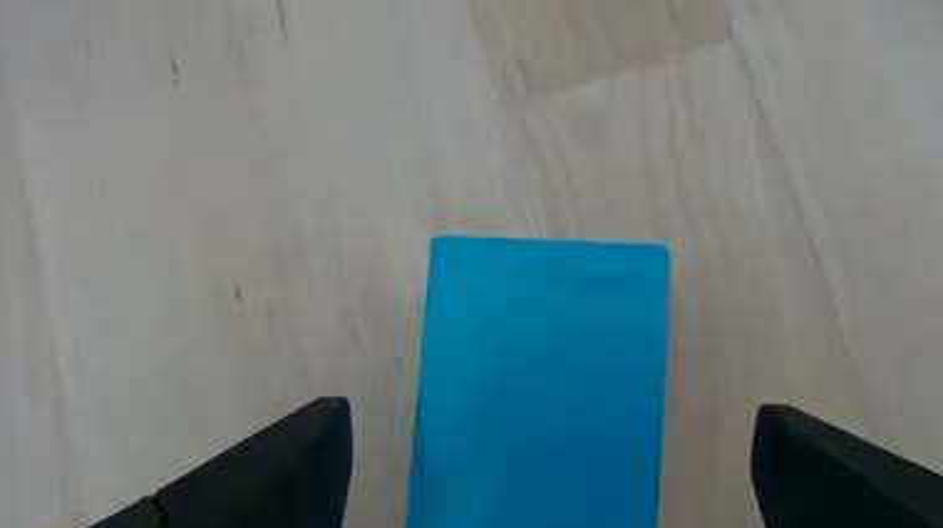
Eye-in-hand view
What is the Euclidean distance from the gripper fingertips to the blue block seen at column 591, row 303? 0.019 m
